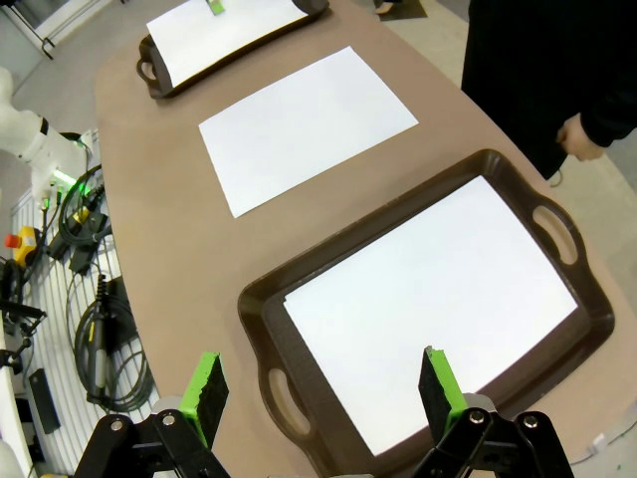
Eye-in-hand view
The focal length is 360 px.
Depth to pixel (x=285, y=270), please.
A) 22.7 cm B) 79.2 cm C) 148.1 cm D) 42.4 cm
D
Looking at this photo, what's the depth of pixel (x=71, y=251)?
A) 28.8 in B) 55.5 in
A
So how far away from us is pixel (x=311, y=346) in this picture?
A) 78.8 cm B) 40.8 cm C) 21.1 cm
B
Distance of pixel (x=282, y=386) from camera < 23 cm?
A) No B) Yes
A
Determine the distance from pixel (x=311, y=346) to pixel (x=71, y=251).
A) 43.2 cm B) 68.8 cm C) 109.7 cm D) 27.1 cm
B
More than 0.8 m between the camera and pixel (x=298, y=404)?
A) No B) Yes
A
